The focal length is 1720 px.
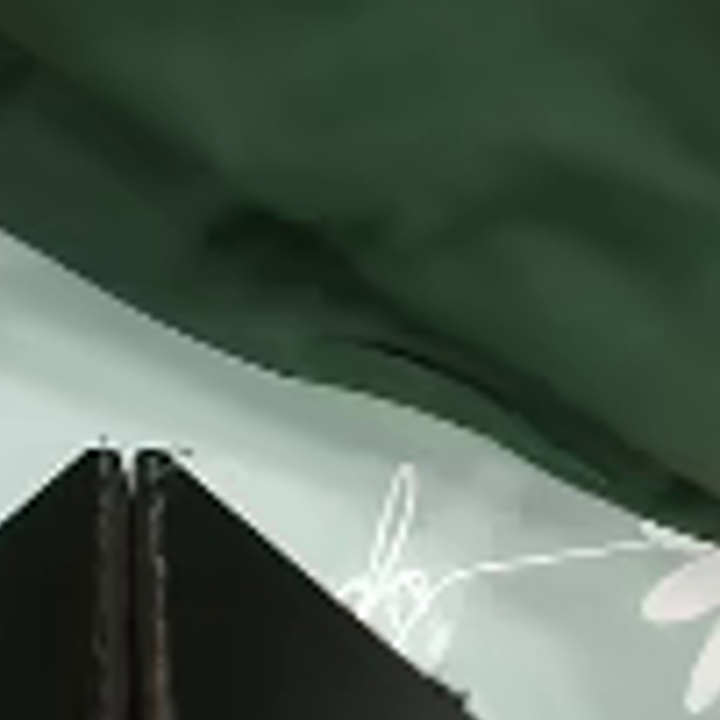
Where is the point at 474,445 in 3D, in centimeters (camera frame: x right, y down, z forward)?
(2.5, 1.9, 39.4)

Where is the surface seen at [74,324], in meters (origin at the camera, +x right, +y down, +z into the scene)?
(-0.056, -0.007, 0.333)

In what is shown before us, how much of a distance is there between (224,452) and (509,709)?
0.328 feet

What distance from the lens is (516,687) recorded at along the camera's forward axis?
406 millimetres

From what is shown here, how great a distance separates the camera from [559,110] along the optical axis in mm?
387

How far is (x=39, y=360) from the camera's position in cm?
32.9

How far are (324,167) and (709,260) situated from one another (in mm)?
110

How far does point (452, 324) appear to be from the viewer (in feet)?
1.233

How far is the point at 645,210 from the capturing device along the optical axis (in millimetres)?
403

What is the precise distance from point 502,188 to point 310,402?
2.52 inches

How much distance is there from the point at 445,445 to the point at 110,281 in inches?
3.67

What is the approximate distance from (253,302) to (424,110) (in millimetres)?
57

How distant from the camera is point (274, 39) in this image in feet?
1.126

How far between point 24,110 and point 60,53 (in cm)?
1.3

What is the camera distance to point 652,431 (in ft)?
1.338

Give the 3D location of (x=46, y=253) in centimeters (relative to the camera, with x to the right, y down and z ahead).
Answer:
(-6.1, -2.1, 32.8)

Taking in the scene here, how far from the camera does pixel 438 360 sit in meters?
0.377

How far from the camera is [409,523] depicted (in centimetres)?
38.5
